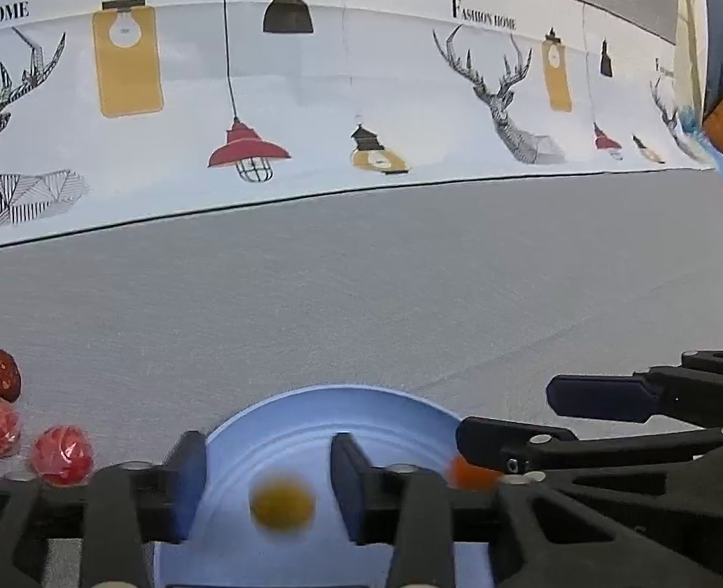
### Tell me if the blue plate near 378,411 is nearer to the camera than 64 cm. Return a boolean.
true

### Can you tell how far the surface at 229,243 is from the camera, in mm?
388 mm

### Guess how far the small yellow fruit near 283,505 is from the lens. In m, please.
0.245 m

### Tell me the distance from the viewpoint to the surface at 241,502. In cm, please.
23.9 cm

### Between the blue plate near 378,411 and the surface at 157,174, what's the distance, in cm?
28.4 cm

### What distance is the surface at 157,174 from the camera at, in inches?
16.6 in

